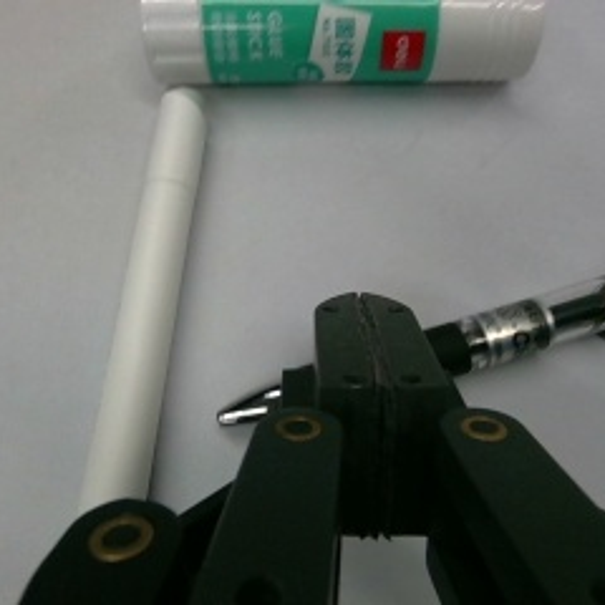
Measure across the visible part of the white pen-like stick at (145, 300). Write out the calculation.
Real span ≈ 1.2 cm
Endpoints: (122, 297), (176, 306)
Span in the image = √((176 - 122)² + (306 - 297)²) = 55 px
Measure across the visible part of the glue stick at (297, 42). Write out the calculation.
Real span ≈ 9.6 cm
Endpoints: (144, 42), (538, 42)
Span in the image = 538 - 144 = 394 px
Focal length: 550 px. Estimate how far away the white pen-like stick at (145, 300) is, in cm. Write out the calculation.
Distance from the camera = focal length · real span / span in the image = 550 · 1.2 / 55 = 12.0 cm
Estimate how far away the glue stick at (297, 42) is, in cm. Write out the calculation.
Distance from the camera = focal length · real span / span in the image = 550 · 9.6 / 394 = 13.4 cm
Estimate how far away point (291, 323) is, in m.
0.128
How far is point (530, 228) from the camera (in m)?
0.136
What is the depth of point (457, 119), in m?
0.147
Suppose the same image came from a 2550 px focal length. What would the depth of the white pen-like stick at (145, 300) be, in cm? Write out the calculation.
Distance from the camera = focal length · real span / span in the image = 2550 · 1.2 / 55 = 55.6 cm
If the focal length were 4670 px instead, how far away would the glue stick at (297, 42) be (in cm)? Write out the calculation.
Distance from the camera = focal length · real span / span in the image = 4670 · 9.6 / 394 = 113.8 cm
